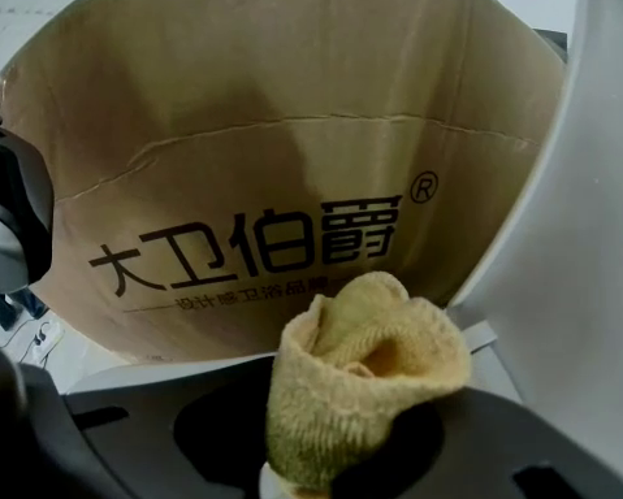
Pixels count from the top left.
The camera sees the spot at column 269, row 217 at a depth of 16 centimeters.
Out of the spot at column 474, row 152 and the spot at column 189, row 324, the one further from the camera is the spot at column 189, row 324.
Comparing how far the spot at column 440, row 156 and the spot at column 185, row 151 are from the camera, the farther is the spot at column 440, row 156.
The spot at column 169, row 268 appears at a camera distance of 18 centimeters.
